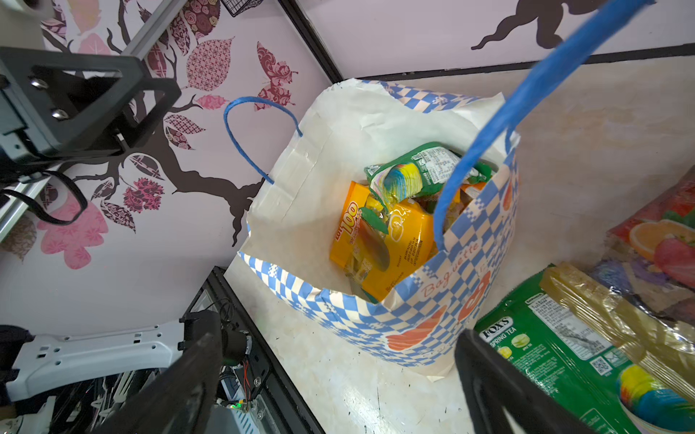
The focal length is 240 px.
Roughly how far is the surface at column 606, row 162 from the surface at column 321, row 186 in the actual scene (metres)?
0.40 metres
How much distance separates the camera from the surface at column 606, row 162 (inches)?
13 inches
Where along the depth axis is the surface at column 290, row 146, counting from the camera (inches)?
13 inches
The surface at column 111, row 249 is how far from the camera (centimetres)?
59 centimetres
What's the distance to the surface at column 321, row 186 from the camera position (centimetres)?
38 centimetres
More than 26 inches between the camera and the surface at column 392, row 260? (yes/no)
no
